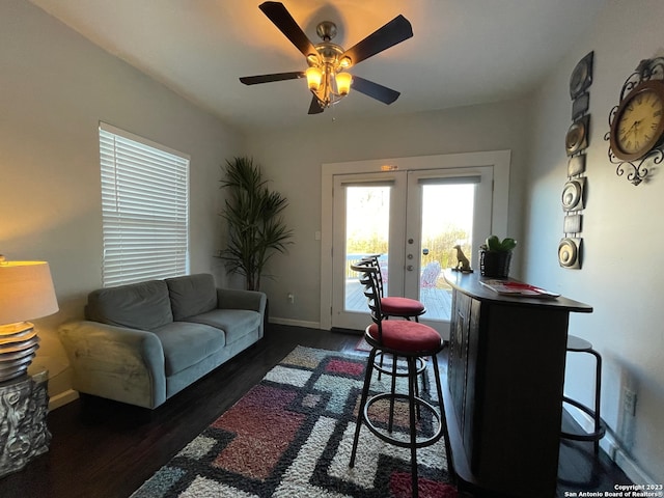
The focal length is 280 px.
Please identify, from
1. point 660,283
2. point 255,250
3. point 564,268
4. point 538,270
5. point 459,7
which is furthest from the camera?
point 255,250

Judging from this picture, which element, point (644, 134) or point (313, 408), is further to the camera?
point (313, 408)

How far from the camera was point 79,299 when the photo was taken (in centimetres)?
216

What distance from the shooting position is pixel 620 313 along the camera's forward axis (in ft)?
5.11

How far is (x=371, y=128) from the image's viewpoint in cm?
347

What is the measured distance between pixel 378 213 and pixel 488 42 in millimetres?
1880

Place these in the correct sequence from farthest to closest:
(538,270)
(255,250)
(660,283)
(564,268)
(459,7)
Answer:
1. (255,250)
2. (538,270)
3. (564,268)
4. (459,7)
5. (660,283)

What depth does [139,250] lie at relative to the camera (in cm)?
267

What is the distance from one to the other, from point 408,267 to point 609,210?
1.91m

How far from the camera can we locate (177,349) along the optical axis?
2002 mm

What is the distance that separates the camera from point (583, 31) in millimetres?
1961

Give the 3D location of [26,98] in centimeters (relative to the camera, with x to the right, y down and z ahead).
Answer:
(-200, -99, 182)

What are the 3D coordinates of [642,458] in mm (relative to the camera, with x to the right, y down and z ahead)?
(1534, 1032, 1372)

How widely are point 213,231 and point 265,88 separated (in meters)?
1.82

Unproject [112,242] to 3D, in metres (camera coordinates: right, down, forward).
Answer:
(-1.91, -0.06, 2.41)

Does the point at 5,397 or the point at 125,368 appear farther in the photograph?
the point at 125,368

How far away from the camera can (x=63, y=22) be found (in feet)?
6.48

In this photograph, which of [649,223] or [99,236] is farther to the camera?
[99,236]

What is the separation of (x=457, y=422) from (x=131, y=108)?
139 inches

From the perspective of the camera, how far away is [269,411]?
1.96m

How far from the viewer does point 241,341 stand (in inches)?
108

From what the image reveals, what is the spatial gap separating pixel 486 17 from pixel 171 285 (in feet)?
11.0

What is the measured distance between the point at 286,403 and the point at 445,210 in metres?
2.59
